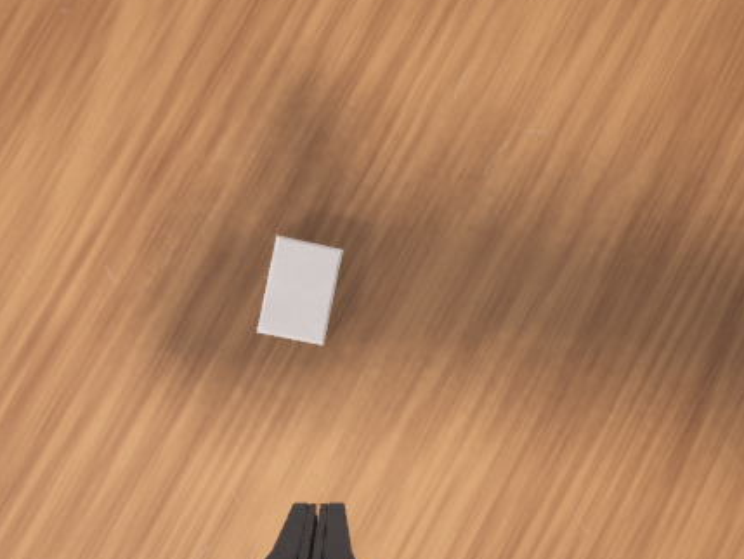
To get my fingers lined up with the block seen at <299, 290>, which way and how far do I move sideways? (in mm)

Roughly 15 millimeters to the left.

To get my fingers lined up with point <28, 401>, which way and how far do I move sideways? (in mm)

Roughly 124 millimeters to the left.

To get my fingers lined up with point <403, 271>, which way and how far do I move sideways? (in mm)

Roughly 28 millimeters to the right.

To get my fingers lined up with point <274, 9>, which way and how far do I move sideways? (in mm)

Roughly 27 millimeters to the left.

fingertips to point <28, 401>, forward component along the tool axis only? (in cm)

Approx. 9.6 centimeters.

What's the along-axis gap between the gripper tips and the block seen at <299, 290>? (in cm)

Close to 10.4 centimeters.

